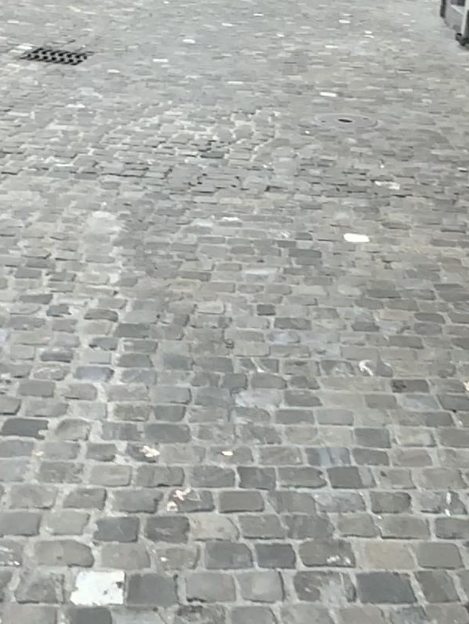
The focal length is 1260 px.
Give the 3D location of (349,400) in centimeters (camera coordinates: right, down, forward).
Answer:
(29, 22, 314)

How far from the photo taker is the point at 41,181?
15.7 ft

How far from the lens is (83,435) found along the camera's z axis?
288 centimetres

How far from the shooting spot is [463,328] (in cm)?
364

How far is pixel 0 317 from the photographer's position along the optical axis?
3517 mm

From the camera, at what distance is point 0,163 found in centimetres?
497

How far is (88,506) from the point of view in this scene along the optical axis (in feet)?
8.51

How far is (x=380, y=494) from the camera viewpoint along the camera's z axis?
2701 mm

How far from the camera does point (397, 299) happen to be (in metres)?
3.84

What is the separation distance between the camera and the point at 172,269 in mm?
3977
